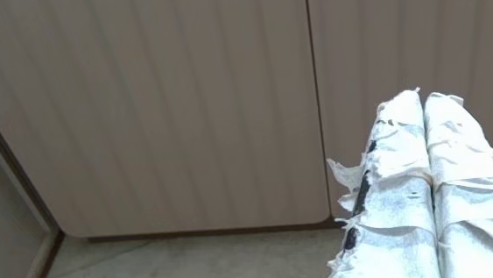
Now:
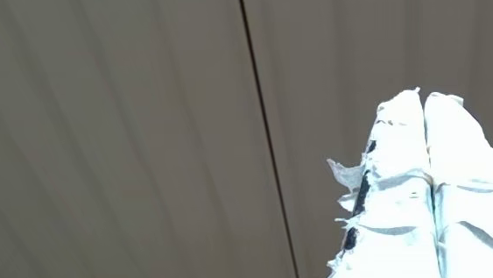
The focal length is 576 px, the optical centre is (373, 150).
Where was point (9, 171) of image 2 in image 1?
[118, 6]
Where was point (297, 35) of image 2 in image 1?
out of view
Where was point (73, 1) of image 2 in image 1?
out of view
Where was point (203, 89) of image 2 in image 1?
out of view
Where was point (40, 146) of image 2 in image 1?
out of view
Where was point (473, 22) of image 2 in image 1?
out of view
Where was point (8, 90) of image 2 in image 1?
out of view
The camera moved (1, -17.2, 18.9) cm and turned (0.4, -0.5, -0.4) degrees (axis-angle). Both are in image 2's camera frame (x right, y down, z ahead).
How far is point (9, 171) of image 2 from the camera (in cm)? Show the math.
In image 1: (118, 6)
Lens distortion: small
With the camera's turn undone = (118, 6) rotated by (-0.4, 0.5, 0.4) degrees = (125, 9)
Parallax in y = 9 − 171 = -162 px
Pixels from centre = 9 − 150 = -141 px
Depth = (focal length × move down − pixels from centre × move ahead) ÷ parallax = (576 × (-17.2) − (-141) × 18.9) ÷ (-162) = (-9907.2 − (-2664.9)) ÷ (-162) = -7242.3 ÷ (-162) = 44.7 cm
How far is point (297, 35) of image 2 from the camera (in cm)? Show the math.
In image 1: out of view, so can't triangulate
Estimated depth ≈ 37.3 cm
